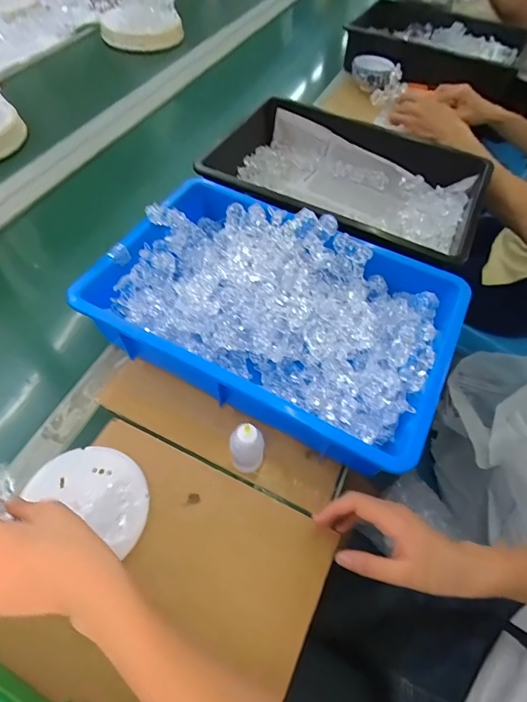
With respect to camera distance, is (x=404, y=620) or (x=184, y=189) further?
(x=184, y=189)

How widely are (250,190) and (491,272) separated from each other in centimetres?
57.0

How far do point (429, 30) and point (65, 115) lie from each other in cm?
105.1

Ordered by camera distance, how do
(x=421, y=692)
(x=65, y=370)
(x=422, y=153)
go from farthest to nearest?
(x=65, y=370) → (x=422, y=153) → (x=421, y=692)

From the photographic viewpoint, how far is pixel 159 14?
1.036 metres

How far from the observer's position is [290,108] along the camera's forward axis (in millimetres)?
715

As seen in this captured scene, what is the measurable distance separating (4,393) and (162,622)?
75.9 cm

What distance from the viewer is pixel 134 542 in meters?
0.389

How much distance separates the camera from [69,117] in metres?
1.147

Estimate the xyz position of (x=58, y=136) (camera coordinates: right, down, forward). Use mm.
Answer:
(-606, -633, 1159)

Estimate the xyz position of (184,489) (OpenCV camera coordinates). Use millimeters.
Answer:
(-86, 151, 425)

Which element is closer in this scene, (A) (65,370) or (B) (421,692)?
(B) (421,692)

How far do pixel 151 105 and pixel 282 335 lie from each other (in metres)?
1.157

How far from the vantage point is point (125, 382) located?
1.596 feet

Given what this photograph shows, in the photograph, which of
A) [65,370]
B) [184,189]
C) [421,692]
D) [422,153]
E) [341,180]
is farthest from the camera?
[65,370]

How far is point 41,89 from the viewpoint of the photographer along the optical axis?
3.512 feet

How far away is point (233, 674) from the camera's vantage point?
0.892 ft

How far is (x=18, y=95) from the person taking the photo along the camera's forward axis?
3.422 feet

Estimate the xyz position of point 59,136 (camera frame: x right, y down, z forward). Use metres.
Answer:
(-0.603, -0.633, 1.158)

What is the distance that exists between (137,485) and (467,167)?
2.243 ft

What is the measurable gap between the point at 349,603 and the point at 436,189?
2.056 ft

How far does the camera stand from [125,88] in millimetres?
1170

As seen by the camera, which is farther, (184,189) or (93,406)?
(184,189)
